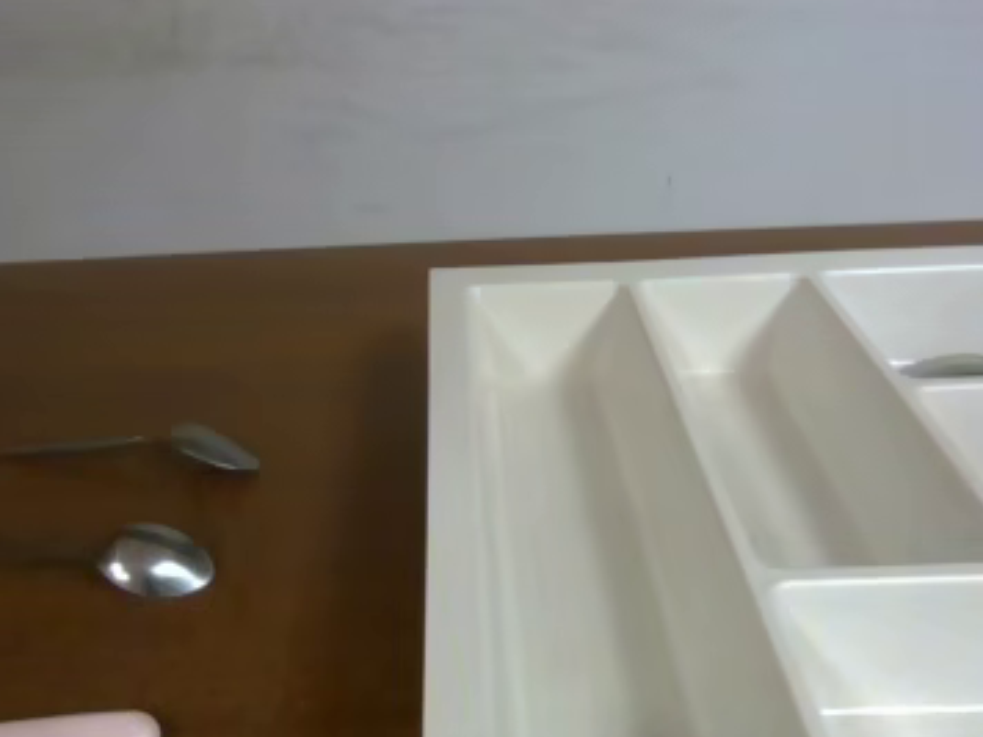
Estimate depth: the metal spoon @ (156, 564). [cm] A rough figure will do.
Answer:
33 cm
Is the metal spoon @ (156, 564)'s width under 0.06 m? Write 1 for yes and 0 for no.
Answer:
1
